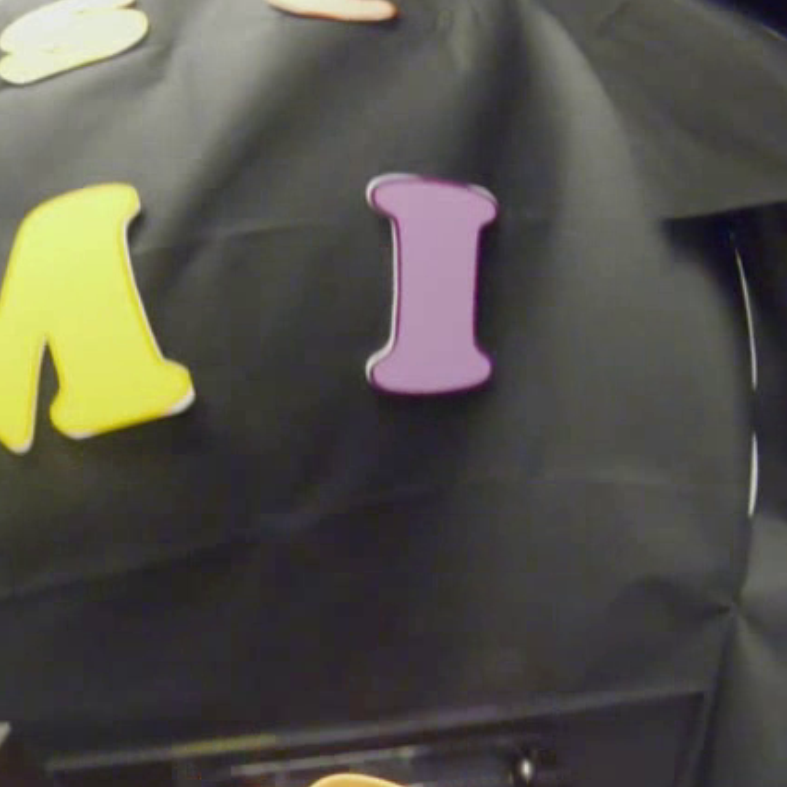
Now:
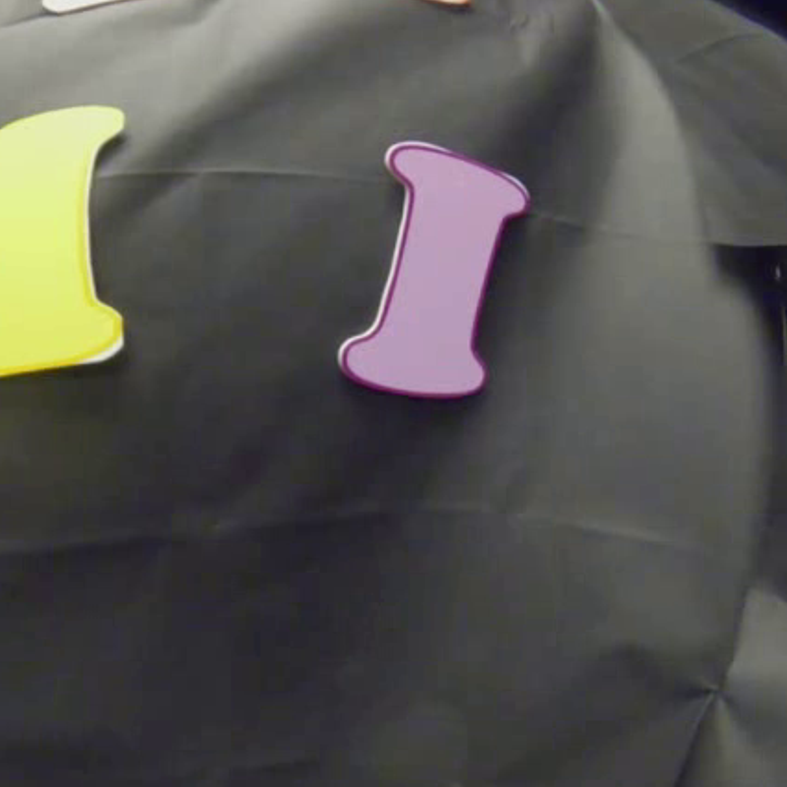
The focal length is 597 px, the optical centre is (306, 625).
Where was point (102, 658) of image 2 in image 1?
[219, 641]
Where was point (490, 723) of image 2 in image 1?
[548, 656]
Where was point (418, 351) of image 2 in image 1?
[432, 357]
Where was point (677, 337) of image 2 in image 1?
[646, 310]
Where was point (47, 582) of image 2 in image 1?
[165, 586]
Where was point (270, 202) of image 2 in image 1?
[280, 252]
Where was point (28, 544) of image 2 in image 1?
[144, 558]
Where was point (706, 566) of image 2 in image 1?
[705, 504]
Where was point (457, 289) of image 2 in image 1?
[453, 298]
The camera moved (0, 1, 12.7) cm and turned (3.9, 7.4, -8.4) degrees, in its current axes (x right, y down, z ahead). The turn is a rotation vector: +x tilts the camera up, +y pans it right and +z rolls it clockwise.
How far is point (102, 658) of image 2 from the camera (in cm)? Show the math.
Same point in image 1: (219, 641)
Lens distortion: too large to triangulate
Estimated depth ~ 56.3 cm
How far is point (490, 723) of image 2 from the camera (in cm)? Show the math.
Same point in image 1: (548, 656)
Lens distortion: too large to triangulate
Estimated depth ~ 63.5 cm
